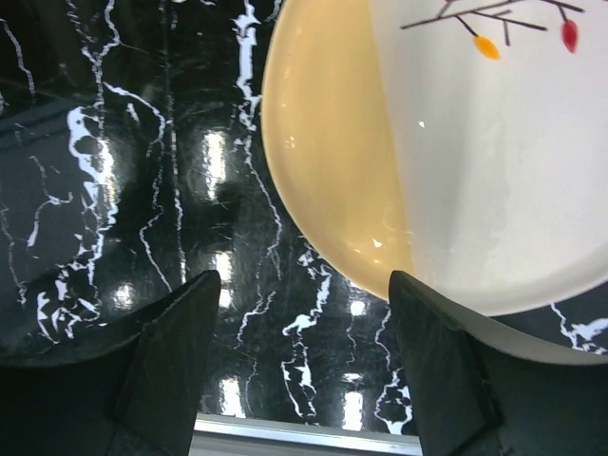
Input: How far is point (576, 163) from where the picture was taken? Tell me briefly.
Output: Point (576, 163) appears at a camera distance of 17.4 centimetres.
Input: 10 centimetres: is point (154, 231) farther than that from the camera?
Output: yes
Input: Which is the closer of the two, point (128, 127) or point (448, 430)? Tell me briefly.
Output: Of point (128, 127) and point (448, 430), the one in front from the camera's view is point (448, 430).
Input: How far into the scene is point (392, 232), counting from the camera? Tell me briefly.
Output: The range from the camera to point (392, 232) is 19.8 centimetres.
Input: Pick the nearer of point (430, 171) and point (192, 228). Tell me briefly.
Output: Weighing point (430, 171) against point (192, 228) for camera distance, the nearer is point (430, 171).
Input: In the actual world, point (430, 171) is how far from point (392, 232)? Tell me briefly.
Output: distance from point (430, 171) to point (392, 232) is roughly 3.7 centimetres
